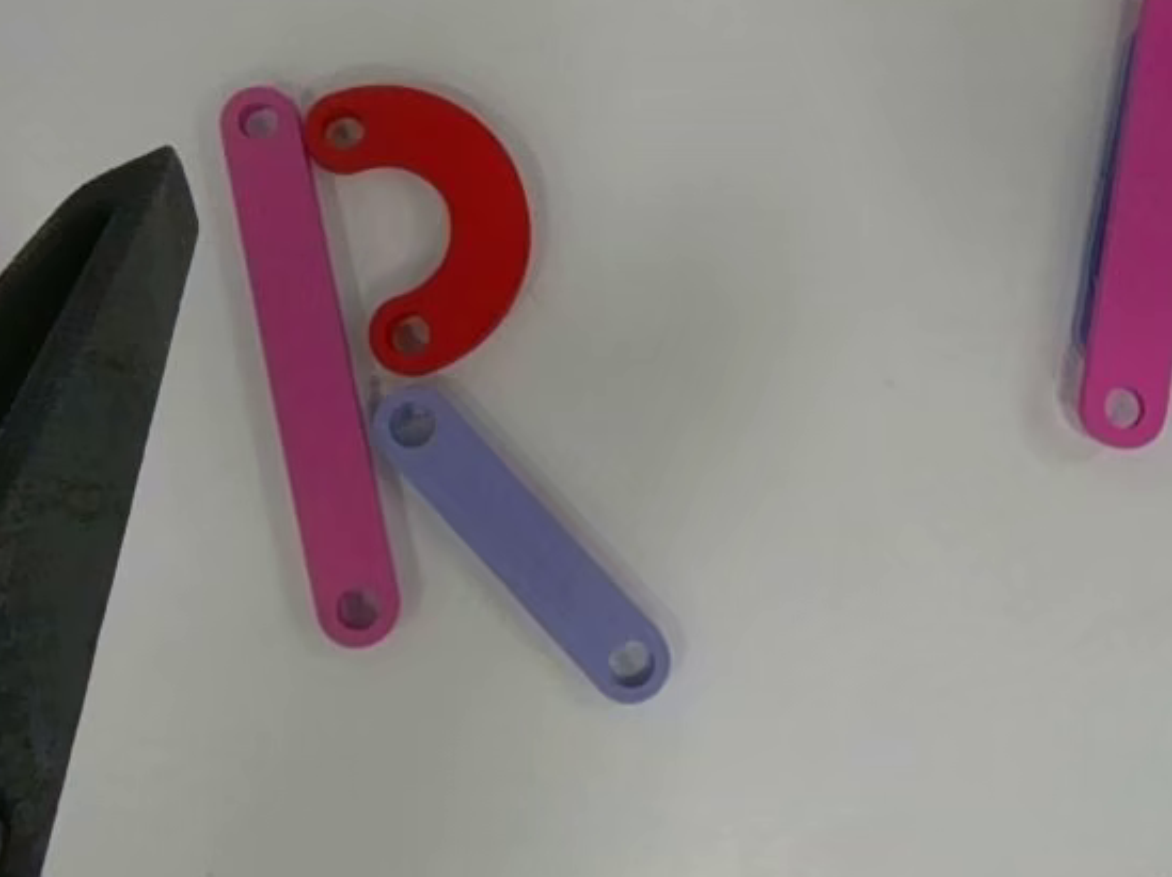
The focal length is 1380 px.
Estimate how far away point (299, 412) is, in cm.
30.9
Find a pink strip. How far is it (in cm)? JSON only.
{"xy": [306, 365], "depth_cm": 31.2}
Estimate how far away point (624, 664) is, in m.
0.306
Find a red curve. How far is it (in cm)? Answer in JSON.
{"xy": [494, 222], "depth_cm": 32.5}
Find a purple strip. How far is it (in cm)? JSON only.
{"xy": [519, 547], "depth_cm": 30.7}
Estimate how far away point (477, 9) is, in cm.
34.1
